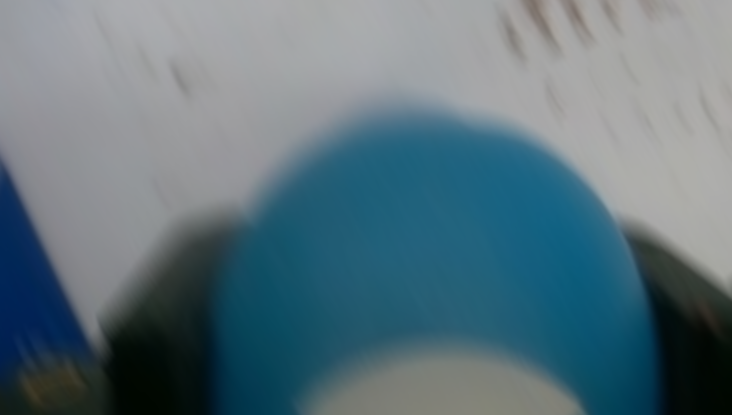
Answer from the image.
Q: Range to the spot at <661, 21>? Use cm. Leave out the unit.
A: 19.6
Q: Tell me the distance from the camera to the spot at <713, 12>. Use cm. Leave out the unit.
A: 19.6
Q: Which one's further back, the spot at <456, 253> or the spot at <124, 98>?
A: spot at <124, 98>
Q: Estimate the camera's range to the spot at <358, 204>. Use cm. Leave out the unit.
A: 7.9
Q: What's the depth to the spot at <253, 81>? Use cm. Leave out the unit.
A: 19.9
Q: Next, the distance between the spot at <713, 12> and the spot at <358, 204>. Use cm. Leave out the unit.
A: 17.0
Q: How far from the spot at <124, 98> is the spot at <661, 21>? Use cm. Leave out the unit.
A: 17.2
